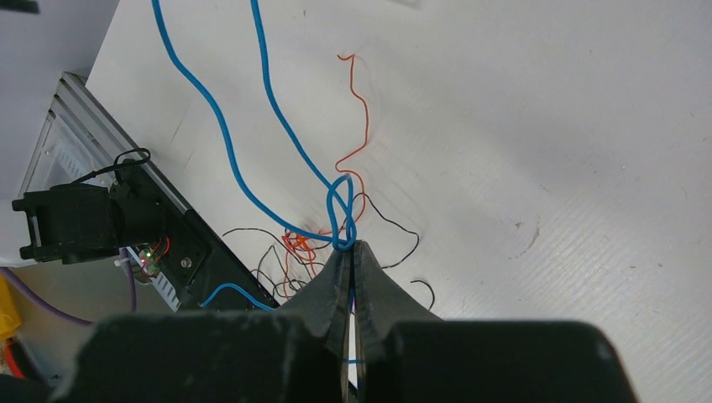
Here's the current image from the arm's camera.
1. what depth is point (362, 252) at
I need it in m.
0.128 meters
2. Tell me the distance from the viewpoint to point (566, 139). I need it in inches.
11.4 inches
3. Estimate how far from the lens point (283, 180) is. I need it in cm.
40.3 centimeters
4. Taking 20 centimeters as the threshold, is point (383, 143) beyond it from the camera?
yes
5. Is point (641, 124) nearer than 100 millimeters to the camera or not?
no
